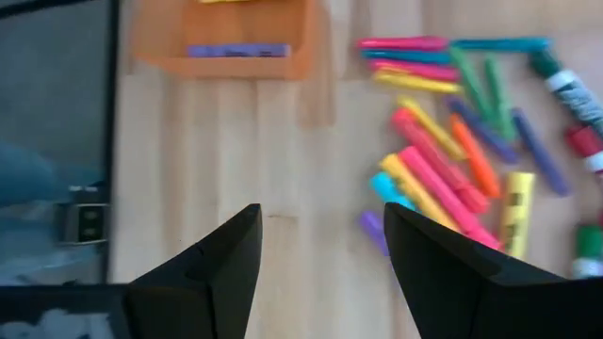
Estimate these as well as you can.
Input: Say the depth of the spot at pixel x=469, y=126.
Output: 0.292 meters.
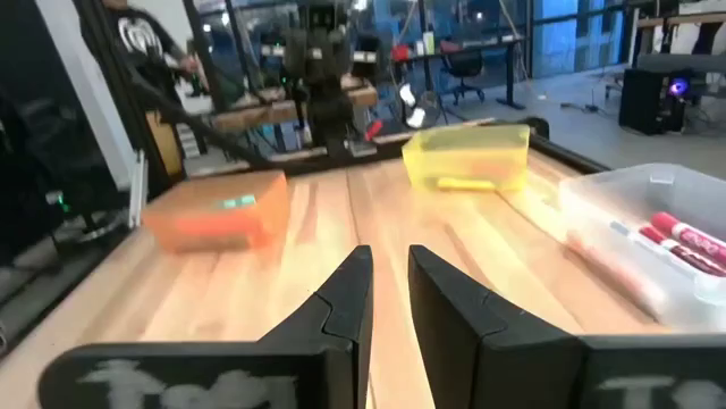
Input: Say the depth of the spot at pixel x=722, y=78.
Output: 2.771 meters.
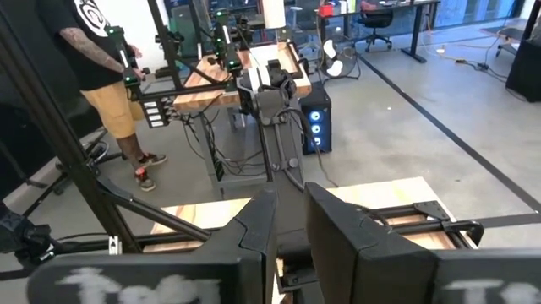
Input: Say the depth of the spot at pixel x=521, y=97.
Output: 2.798 meters.
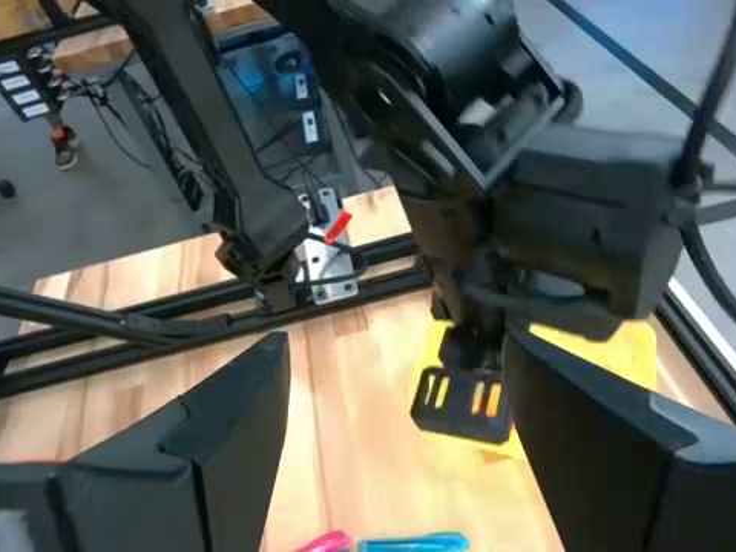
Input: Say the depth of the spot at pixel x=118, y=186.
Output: 2.266 meters.
